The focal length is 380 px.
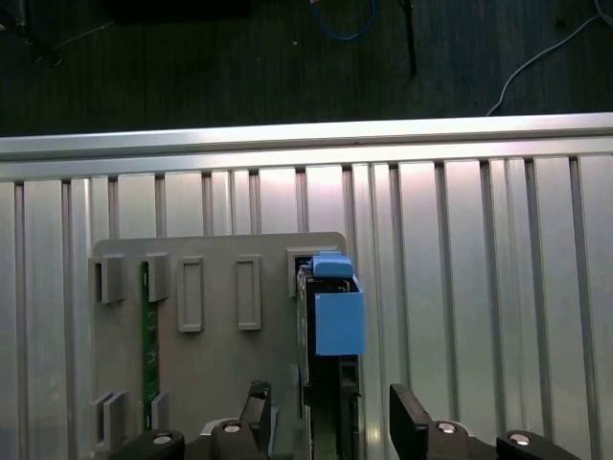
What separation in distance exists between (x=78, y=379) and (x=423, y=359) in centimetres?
28.8

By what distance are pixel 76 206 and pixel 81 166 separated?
0.112ft

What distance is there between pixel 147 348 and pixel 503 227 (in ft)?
1.006

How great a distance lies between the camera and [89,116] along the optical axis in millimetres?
1124

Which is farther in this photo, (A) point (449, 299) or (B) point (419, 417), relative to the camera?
(A) point (449, 299)

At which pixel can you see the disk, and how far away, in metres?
[336, 321], 0.159 metres

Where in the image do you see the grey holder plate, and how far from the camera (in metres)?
(220, 355), 0.306 metres

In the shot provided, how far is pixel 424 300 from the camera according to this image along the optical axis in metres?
0.320

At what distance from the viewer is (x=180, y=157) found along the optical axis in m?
0.319

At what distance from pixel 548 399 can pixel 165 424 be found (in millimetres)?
318

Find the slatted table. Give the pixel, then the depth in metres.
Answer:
(461, 287), 0.321 metres

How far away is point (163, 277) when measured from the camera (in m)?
0.300

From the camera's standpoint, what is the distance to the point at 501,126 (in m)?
0.326

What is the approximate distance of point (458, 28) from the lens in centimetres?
117.5

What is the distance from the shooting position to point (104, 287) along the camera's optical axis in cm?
28.3

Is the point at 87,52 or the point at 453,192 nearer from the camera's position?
the point at 453,192

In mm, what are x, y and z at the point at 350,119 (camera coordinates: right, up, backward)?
(130, 347, -1138)

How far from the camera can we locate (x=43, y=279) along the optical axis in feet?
1.024

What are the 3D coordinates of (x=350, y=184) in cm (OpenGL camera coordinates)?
(3.7, 4.3, -32.5)

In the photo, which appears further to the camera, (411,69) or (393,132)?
(411,69)
